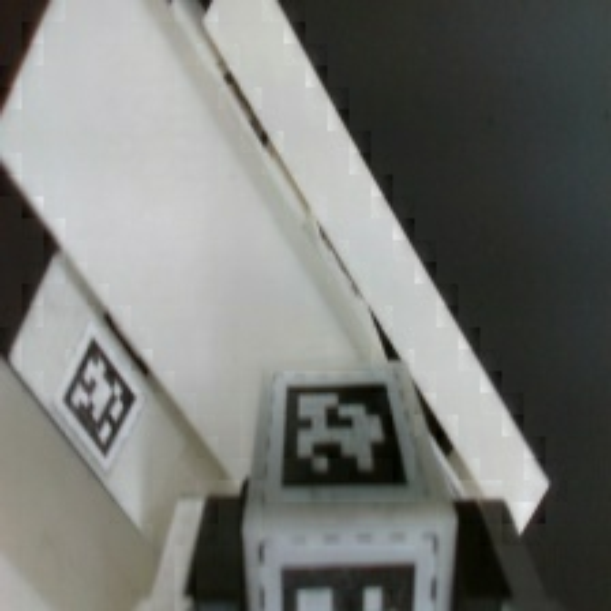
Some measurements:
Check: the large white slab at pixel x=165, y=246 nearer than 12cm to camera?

yes

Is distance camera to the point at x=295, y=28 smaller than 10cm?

no

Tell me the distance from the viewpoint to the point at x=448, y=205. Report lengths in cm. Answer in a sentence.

By my estimate, the point at x=448, y=205 is 19.0cm from the camera.

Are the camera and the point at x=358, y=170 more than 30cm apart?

no

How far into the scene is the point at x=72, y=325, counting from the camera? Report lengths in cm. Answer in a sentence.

From where the picture was taken, the point at x=72, y=325 is about 15.9cm away.

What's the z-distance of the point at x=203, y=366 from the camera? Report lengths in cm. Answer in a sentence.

Relative to the camera, the point at x=203, y=366 sits at a depth of 9.0cm.

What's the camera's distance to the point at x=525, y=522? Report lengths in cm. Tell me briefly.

The camera depth at the point at x=525, y=522 is 18.1cm.

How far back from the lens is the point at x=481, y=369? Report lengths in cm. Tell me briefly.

From the lens, the point at x=481, y=369 is about 17.0cm away.

